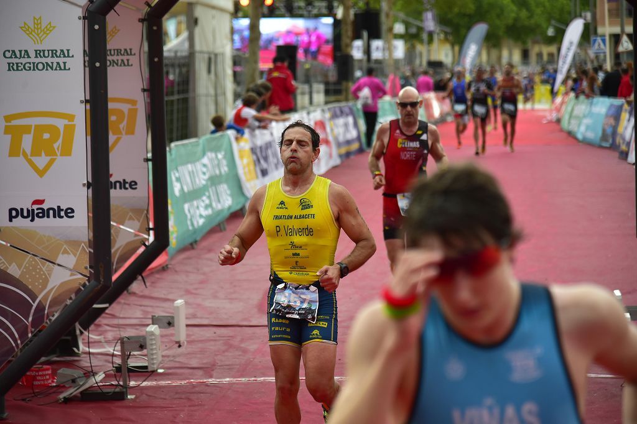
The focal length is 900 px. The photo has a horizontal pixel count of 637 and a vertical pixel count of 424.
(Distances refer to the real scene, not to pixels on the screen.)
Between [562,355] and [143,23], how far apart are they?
20.7ft

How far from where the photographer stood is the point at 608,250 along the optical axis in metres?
12.0

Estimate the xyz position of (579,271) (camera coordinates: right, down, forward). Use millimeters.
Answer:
(3169, 721, 10938)

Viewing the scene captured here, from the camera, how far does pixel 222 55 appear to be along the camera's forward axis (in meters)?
22.2

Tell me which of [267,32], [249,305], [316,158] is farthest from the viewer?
[267,32]

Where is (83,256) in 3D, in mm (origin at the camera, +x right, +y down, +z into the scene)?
(-1662, 314, 6359)

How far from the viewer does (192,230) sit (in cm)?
1282

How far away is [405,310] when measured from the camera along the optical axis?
195cm

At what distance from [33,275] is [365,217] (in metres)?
9.12

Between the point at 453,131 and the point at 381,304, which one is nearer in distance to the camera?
the point at 381,304

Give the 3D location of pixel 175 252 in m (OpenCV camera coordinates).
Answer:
(-1.97, 0.56, 12.35)

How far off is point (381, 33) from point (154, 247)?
32671 mm

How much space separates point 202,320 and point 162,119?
108 inches

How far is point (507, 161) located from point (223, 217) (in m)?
9.84

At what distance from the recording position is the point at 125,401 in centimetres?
716

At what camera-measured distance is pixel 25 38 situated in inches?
241

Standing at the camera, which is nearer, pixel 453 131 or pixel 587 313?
pixel 587 313

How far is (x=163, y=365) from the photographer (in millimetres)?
8164

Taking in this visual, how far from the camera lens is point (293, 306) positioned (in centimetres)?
534

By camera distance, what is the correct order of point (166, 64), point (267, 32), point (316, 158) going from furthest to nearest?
point (267, 32)
point (166, 64)
point (316, 158)

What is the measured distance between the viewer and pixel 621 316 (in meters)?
2.32

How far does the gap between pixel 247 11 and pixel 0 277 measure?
2623 inches

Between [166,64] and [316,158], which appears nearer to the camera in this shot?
[316,158]
